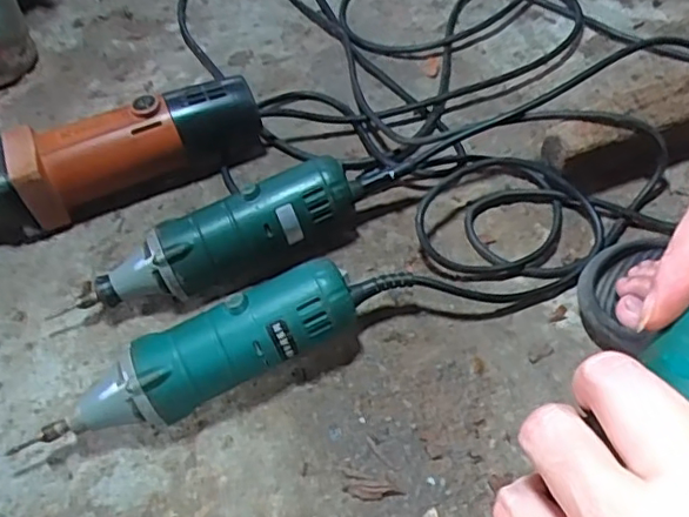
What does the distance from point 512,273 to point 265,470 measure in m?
0.227

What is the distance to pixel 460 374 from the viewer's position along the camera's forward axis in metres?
0.446

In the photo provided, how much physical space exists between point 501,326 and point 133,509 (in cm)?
27.3

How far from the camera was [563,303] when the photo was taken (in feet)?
1.583

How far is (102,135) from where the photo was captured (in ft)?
1.678

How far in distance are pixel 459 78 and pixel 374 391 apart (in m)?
0.330

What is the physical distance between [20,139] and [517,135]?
39.9 centimetres

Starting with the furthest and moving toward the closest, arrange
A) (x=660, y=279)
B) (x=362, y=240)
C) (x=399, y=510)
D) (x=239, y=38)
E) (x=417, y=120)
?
(x=239, y=38)
(x=417, y=120)
(x=362, y=240)
(x=399, y=510)
(x=660, y=279)

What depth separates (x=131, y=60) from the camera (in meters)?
0.666

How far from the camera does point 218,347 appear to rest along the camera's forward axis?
41.0cm

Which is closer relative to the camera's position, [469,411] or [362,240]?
[469,411]

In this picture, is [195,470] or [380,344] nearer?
[195,470]

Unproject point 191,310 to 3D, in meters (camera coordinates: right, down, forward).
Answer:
(-0.114, 0.039, 0.489)

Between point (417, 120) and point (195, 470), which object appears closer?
point (195, 470)

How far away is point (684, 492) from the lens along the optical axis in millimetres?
155

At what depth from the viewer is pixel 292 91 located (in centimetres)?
61.7

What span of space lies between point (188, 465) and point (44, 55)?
481 millimetres

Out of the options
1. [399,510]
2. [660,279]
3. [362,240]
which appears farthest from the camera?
[362,240]

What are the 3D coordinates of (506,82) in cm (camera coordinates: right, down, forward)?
(14.7, -16.0, 59.9)

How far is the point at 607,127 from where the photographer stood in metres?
0.497

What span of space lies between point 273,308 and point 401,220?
0.515ft

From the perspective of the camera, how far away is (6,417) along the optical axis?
0.447 m

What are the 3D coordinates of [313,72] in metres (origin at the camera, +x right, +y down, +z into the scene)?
(-0.030, -0.181, 0.640)
